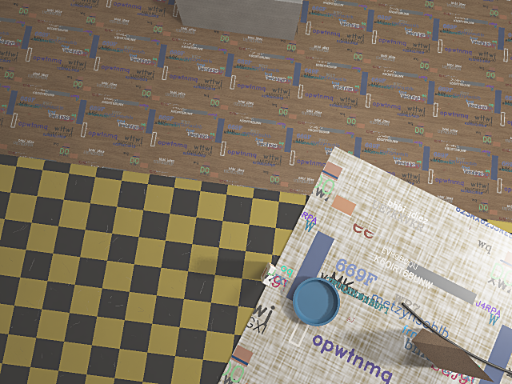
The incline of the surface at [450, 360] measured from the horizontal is 75°.
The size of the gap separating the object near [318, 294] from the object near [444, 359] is 10 centimeters.
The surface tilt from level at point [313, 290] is 0°.
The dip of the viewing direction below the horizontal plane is 83°.
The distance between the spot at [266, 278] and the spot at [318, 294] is 9 centimeters.
